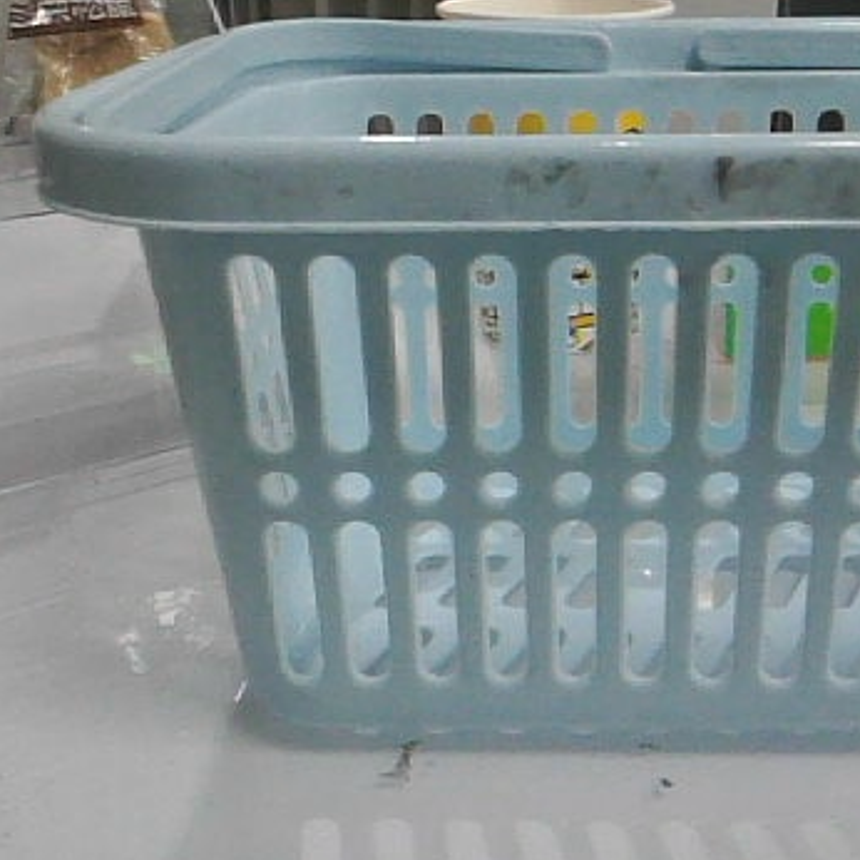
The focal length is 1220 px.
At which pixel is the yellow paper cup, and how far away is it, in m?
(498, 6), 0.669 m
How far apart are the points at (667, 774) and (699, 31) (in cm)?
27.5
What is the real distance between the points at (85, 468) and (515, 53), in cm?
25.5
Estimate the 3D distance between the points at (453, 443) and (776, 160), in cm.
10.9
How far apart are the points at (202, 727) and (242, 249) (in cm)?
15.9
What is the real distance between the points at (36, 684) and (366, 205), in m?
0.222
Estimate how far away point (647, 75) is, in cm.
46.5
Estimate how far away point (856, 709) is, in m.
0.345
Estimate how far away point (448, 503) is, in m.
0.317
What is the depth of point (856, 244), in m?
0.282
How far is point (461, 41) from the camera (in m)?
0.459
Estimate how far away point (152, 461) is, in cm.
53.4
